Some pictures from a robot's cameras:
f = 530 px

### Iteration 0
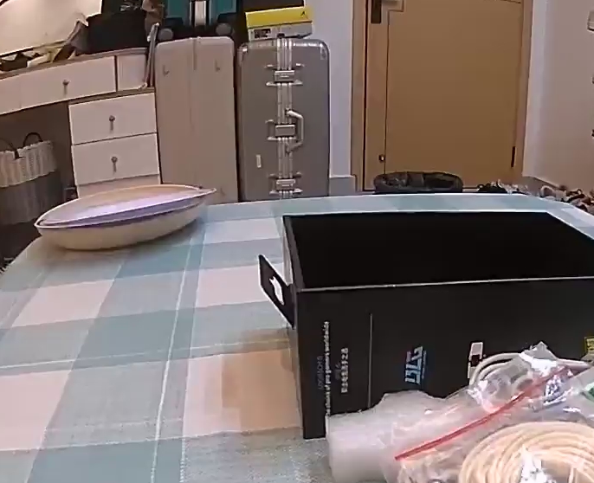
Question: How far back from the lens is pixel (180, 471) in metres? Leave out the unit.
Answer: 0.213


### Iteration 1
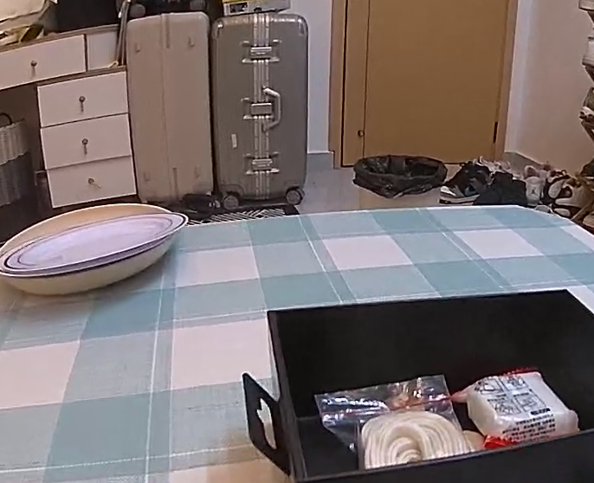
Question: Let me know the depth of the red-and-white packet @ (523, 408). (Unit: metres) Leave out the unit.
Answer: 0.255

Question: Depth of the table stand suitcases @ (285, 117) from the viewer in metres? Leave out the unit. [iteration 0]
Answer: 1.982

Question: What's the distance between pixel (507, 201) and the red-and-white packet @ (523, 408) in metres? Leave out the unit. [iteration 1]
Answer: 1.828


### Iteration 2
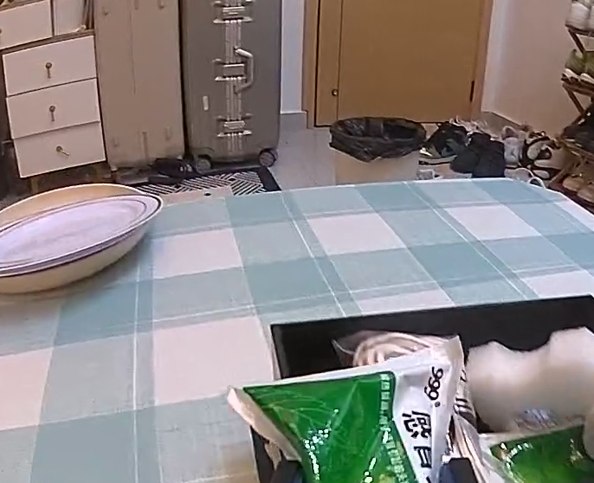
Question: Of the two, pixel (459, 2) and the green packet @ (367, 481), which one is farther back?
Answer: pixel (459, 2)

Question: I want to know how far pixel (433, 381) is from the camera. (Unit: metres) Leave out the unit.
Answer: 0.135


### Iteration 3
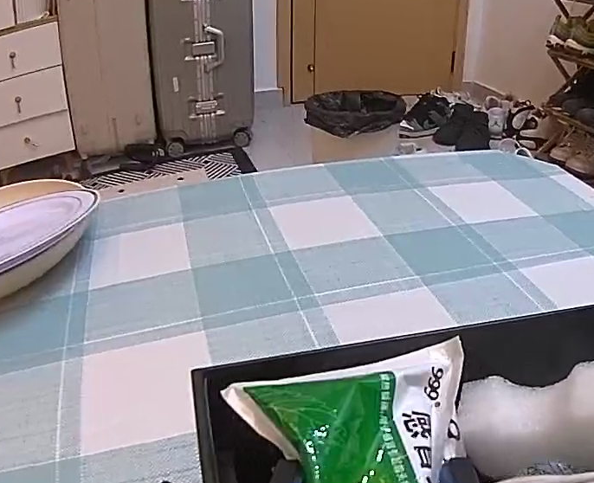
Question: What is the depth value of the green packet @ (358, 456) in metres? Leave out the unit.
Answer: 0.114

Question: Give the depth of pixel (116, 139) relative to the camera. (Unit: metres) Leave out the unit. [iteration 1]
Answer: 1.879

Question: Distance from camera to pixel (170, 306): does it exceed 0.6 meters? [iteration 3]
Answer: nope

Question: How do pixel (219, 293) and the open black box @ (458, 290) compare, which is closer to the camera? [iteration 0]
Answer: open black box @ (458, 290)

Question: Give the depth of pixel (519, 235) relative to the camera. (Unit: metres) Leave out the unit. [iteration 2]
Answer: 0.500

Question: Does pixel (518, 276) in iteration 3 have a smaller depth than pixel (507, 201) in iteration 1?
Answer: yep

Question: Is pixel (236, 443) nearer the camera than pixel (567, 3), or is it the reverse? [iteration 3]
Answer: pixel (236, 443)

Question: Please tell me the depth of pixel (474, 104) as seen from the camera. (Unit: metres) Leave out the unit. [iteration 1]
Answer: 2.575

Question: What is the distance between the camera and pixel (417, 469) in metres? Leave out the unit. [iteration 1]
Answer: 0.166

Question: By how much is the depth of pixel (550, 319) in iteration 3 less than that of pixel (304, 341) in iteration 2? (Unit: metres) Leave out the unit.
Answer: 0.048

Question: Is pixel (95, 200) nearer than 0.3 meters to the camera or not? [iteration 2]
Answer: nope

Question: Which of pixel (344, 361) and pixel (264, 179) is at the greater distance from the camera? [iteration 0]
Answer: pixel (264, 179)

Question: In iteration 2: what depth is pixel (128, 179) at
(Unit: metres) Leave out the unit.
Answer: 1.917

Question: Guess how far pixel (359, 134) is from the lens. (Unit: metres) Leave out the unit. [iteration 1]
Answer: 2.548

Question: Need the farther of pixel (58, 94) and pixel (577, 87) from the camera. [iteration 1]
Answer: pixel (577, 87)

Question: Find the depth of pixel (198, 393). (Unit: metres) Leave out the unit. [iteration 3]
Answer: 0.163

